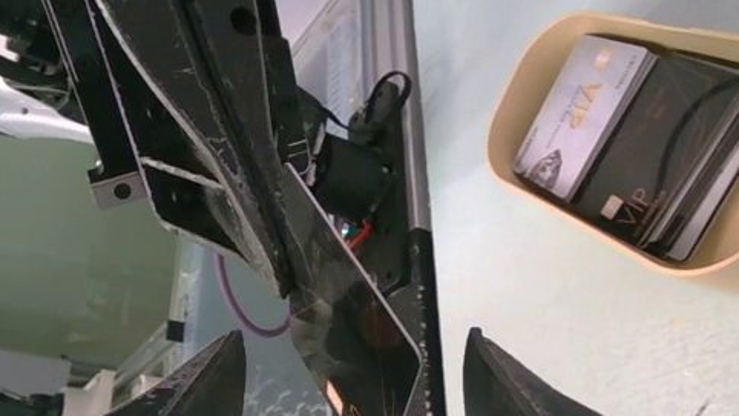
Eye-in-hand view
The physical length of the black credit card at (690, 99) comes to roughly 91 mm.
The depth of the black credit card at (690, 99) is 312 mm.
